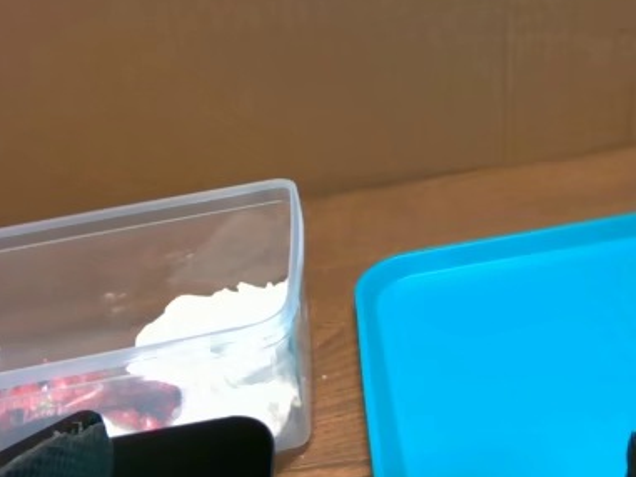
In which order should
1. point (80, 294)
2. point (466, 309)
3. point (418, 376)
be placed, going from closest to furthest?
point (418, 376)
point (466, 309)
point (80, 294)

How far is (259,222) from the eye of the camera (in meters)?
0.42

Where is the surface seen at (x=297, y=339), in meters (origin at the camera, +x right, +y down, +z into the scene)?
(-0.009, 0.051, 0.276)

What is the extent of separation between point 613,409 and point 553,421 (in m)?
0.03

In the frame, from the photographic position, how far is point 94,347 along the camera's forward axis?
0.44 meters

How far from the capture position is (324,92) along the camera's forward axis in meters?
0.58

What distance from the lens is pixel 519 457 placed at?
0.27 m

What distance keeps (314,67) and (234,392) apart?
1.288 feet

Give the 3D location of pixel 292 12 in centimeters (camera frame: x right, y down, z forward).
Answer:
(-2.3, -22.4, 54.7)

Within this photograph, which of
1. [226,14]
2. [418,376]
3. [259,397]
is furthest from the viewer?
[226,14]

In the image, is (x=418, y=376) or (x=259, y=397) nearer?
(x=259, y=397)

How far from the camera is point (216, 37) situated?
56.4cm

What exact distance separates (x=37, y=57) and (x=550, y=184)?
1.794ft

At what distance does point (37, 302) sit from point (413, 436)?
31.8 centimetres

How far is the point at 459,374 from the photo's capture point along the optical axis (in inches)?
12.91

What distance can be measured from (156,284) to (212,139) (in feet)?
0.75

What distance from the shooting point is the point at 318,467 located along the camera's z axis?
0.29m

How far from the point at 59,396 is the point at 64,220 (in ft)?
0.62

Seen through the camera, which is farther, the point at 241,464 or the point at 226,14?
the point at 226,14

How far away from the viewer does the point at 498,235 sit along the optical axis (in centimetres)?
43.9

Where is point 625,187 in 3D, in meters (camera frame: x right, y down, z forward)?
(0.306, -0.051, 0.513)

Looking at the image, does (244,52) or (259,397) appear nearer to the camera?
(259,397)

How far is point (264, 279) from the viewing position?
0.45 metres
